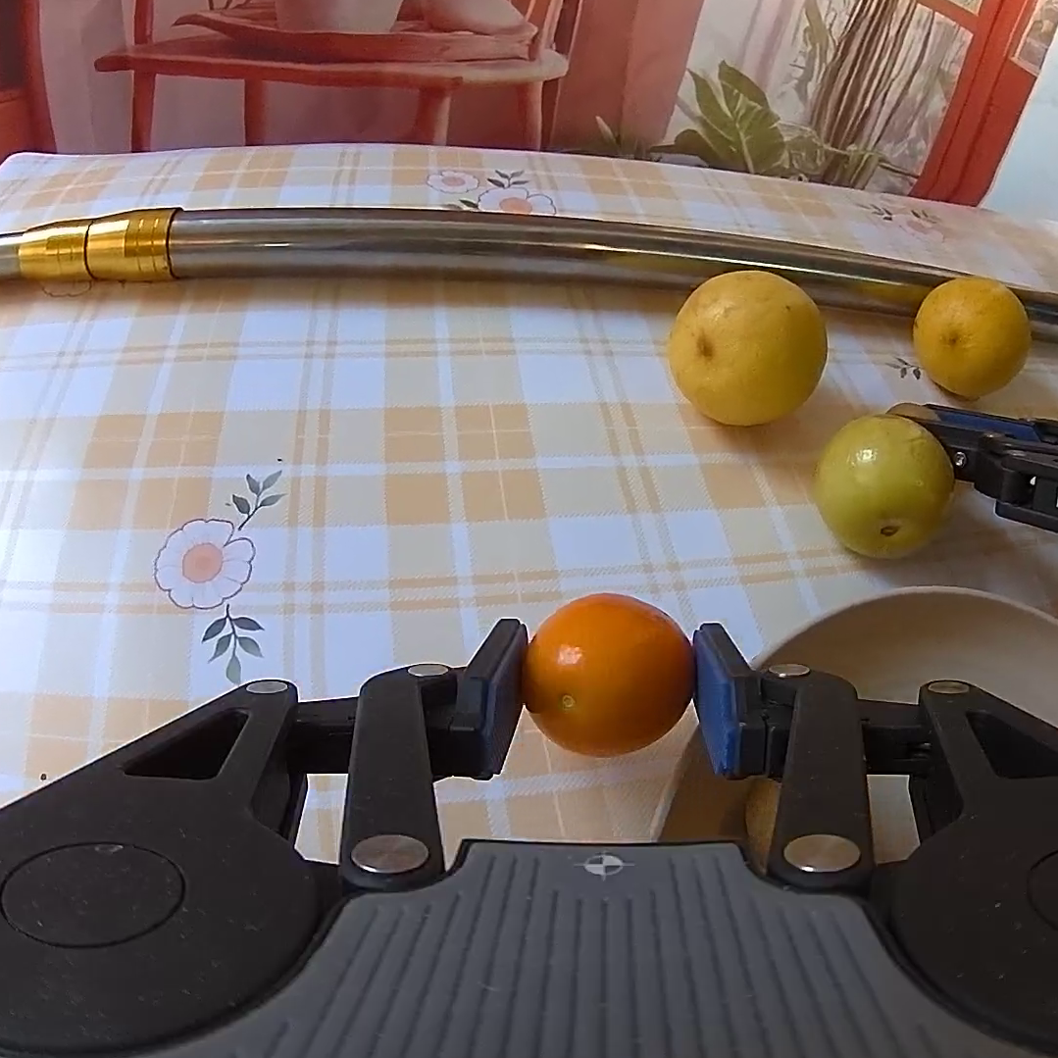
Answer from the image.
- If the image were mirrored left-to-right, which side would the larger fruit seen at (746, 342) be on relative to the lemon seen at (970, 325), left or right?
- right
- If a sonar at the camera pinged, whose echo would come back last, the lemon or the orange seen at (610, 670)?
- the lemon
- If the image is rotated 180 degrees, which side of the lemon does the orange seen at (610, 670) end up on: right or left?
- right
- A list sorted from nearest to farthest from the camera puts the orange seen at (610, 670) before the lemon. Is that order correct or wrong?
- correct
